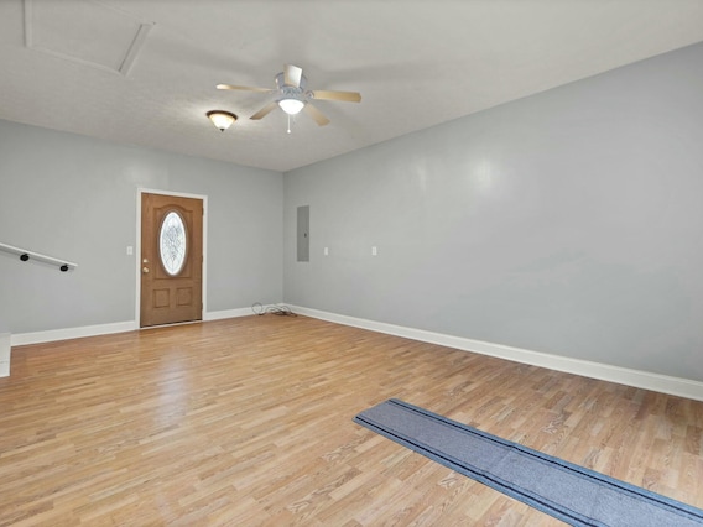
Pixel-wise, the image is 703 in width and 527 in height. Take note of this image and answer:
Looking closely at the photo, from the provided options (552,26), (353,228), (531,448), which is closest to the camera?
(531,448)

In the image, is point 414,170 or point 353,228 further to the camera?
point 353,228

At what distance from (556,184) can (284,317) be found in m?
4.80

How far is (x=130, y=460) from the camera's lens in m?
2.07

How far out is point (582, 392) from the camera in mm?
3077

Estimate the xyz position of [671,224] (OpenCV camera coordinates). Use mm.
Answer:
(2718, -331, 3017)

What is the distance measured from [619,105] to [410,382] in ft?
10.5

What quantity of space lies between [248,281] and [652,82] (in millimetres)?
6217

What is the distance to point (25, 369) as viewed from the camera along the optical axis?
3629 mm

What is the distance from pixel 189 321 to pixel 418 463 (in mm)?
5106

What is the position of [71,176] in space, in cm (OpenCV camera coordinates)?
(-390, -121, 494)

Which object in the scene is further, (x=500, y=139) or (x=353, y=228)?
(x=353, y=228)

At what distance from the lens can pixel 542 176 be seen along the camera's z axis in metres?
3.74

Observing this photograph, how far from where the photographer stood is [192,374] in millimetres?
3517

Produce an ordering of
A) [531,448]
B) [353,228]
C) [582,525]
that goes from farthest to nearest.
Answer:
1. [353,228]
2. [531,448]
3. [582,525]

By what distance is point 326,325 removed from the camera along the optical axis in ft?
19.2

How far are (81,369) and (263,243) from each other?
3811mm

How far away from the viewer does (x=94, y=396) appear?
2.97 m

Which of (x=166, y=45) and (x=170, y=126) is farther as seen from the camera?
(x=170, y=126)

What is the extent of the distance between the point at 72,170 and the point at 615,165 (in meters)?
6.56

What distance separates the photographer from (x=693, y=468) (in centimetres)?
203

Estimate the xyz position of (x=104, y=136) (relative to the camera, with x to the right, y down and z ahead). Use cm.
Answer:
(-351, -180, 504)

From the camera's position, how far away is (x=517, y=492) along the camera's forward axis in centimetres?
182
